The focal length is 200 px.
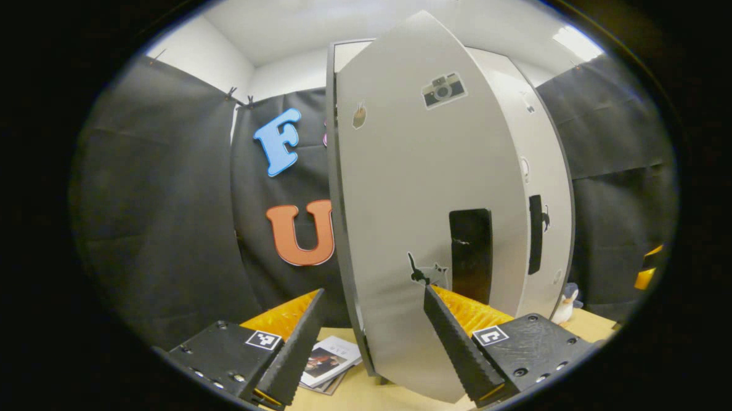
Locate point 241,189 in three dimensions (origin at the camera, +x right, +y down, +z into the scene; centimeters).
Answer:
(-58.8, -8.1, 79.0)

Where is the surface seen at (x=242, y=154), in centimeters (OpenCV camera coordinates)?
(-59.9, -27.4, 78.5)

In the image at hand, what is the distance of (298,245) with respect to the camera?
82.6cm

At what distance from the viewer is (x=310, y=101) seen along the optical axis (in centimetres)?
80.8

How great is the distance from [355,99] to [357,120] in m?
0.048

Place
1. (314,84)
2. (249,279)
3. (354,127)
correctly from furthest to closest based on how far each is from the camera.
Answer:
(314,84)
(249,279)
(354,127)

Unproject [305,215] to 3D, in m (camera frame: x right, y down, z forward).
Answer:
(-0.266, 0.048, 0.832)

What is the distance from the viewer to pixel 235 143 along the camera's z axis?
0.769m

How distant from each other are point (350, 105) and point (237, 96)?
0.881 m

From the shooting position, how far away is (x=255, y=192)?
0.803 meters

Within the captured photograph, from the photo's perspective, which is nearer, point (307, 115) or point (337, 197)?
point (337, 197)

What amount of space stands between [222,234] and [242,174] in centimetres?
33.3

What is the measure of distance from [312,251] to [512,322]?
0.834 m

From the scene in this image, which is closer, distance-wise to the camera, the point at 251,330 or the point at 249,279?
the point at 251,330

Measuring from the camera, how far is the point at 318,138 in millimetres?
821

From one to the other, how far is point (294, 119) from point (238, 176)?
15.94 inches

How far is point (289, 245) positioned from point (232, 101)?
2.852ft

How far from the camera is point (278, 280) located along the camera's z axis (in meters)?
0.808

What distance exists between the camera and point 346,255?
32.0 centimetres

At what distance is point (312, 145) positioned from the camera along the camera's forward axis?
82.2 cm

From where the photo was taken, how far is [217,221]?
0.627m

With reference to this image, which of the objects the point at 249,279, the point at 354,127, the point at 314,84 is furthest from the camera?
the point at 314,84

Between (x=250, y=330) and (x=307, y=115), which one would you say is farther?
(x=307, y=115)
